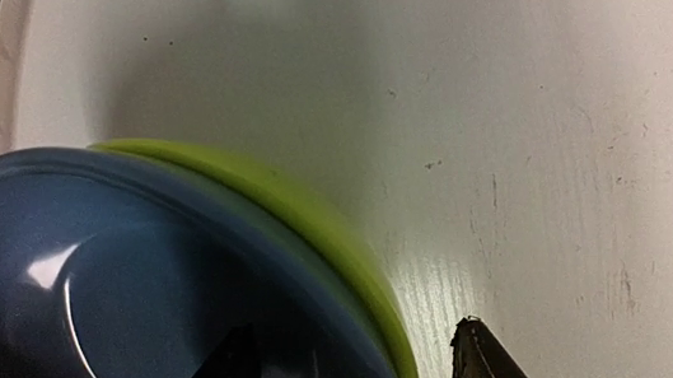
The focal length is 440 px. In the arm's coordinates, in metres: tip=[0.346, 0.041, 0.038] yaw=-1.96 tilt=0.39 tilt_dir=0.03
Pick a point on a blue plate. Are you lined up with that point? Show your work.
Blue plate: at (76, 309)
Spot straight below the gripper: (375, 277)
Offset right in the image ≈ -0.082 m
Offset up in the image ≈ -0.001 m
Image right, in the arm's axes = (cos(yaw), sin(yaw)) = (cos(-1.96), sin(-1.96)) = (-0.379, -0.925)
Image up, in the arm's axes = (-sin(yaw), cos(yaw)) = (0.925, -0.379)
Move = offset right × image right + offset up × image up = -0.082 × (-0.379, -0.925) + (-0.001) × (0.925, -0.379) = (0.030, 0.076) m
New position = tip + move = (0.346, 0.041) + (0.030, 0.076) = (0.376, 0.117) m
Length of the move = √(0.030² + 0.076²) = 0.082 m
Lined up (within 0.02 m)? 0.082 ≥ 0.02, so no
